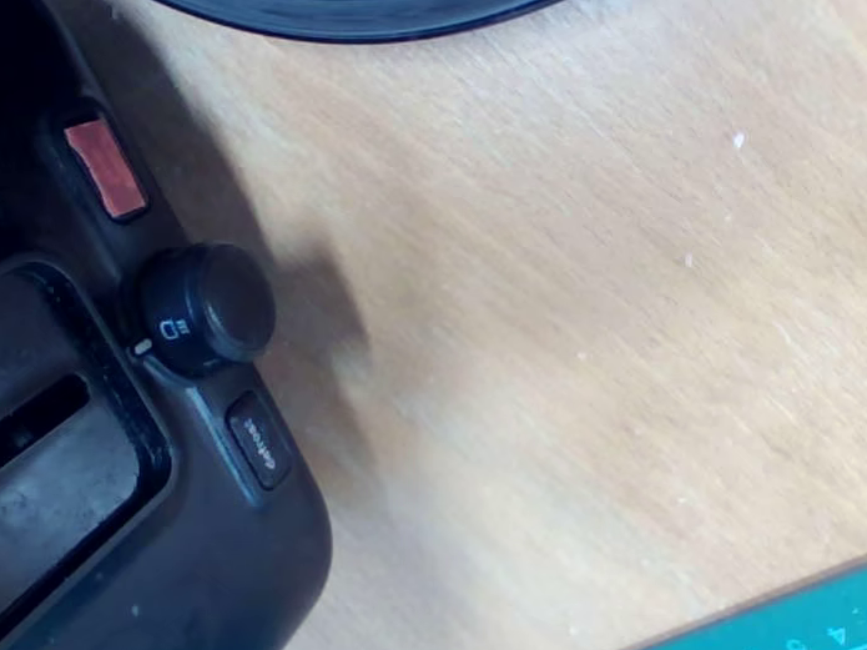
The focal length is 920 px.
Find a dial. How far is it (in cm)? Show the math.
Pixel: (207, 307)
Edges: (145, 326), (268, 287)
Apparent size = √((268 - 145)² + (326 - 287)²) = 129 px
Real size ≈ 3.6 cm
Distance from the camera = focal length · real size / apparent size = 920 · 3.6 / 129 = 25.7 cm
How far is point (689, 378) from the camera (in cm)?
28.0
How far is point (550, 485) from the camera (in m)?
0.321
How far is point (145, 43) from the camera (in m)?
0.300
